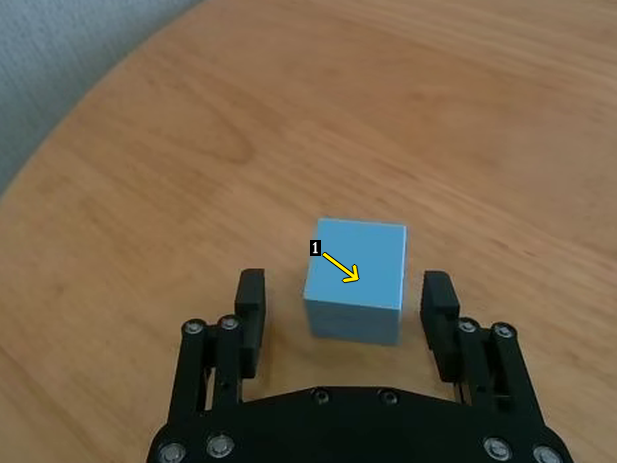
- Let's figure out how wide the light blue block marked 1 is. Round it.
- 0.03m
